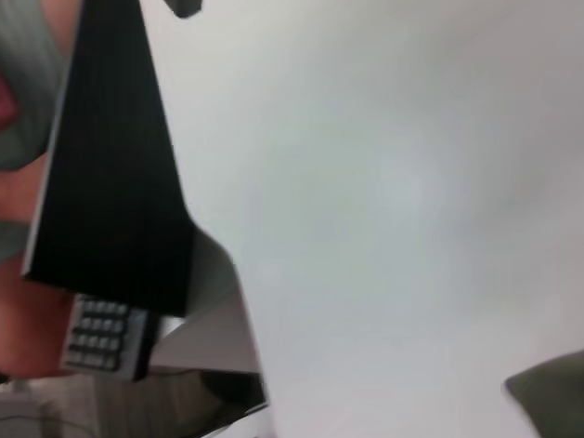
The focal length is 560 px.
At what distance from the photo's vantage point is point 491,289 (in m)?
0.235

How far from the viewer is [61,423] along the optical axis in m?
1.461

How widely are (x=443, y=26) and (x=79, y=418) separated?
4.690 feet

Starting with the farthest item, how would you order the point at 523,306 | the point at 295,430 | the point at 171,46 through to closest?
the point at 171,46, the point at 295,430, the point at 523,306

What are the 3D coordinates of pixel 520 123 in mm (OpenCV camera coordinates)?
(101, -42, 250)

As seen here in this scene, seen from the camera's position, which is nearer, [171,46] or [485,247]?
[485,247]

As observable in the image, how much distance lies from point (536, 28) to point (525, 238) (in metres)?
0.100

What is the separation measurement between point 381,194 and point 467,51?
0.264ft

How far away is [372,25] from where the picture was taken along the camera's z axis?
1.029ft

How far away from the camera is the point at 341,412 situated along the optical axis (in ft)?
0.838

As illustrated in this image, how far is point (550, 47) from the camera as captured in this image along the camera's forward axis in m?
0.252

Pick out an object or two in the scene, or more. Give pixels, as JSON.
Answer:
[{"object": "shirt", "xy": [551, 395]}]

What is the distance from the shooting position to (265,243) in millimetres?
308

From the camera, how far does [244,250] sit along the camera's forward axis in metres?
0.314

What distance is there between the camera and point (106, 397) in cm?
140.0

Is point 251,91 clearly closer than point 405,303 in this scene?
No

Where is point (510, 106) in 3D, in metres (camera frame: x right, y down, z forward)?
(0.098, -0.051, 0.255)

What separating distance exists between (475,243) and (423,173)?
44 millimetres
